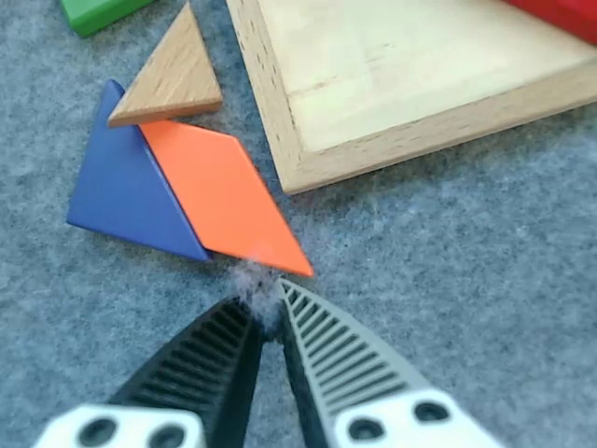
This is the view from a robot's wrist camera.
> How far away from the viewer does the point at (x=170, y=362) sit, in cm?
9.1
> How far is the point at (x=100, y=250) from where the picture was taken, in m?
0.140
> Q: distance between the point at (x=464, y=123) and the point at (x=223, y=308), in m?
0.086
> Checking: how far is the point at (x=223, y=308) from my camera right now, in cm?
11.6
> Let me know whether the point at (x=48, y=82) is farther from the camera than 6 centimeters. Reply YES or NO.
YES.
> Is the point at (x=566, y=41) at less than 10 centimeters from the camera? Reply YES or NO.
NO.
